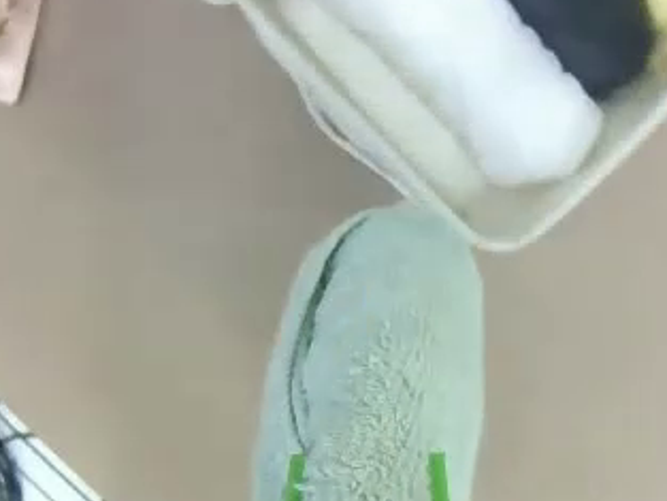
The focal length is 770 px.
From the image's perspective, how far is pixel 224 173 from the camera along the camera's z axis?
0.532m

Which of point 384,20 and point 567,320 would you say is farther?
point 567,320

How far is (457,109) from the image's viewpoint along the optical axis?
45.1 centimetres

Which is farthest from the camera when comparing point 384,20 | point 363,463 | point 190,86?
point 190,86

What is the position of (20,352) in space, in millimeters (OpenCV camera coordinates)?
(-236, 75, 547)

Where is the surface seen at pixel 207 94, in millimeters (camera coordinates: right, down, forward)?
(-87, -108, 523)

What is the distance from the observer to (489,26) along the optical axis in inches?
17.39

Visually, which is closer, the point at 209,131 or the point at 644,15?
the point at 644,15

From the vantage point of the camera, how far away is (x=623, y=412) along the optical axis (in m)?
0.568

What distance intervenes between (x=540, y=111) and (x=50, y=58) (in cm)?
33.6

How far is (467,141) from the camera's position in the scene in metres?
0.463

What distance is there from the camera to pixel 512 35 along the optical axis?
0.445 metres

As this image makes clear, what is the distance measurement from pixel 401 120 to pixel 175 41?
17.3 cm

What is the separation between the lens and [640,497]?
0.581 metres

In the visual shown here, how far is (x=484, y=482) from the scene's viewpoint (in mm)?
574

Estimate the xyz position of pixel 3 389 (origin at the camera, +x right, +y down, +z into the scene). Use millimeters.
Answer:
(-254, 103, 551)

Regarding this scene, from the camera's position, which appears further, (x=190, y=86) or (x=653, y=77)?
(x=190, y=86)

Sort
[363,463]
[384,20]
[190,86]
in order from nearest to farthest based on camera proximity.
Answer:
[363,463] < [384,20] < [190,86]

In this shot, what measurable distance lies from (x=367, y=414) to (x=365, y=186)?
405 millimetres

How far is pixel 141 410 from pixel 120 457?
0.143ft

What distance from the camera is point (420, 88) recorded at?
0.456 metres

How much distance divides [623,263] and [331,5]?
0.935ft

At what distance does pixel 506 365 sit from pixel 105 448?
309 millimetres
